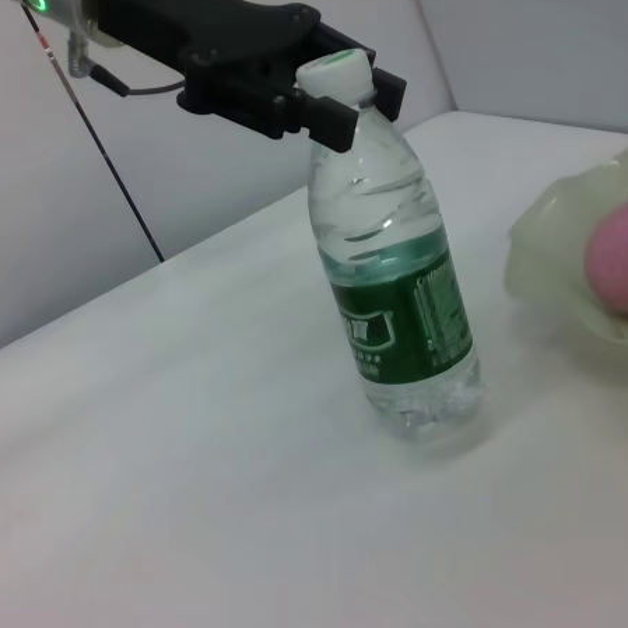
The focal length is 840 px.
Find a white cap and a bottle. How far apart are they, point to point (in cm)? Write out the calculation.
White cap: at (340, 76), depth ~ 35.4 cm
Bottle: at (376, 223), depth ~ 36.9 cm
Difference across the image ~ 6.2 cm
Depth difference = 36.9 - 35.4 = 1.5 cm
Total distance = sqrt(difference across the image**2 + depth difference**2) = sqrt(6.2**2 + 1.5**2) = 6.4 cm
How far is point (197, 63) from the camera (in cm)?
35.6
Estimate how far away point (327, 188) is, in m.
0.373
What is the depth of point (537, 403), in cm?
42.9
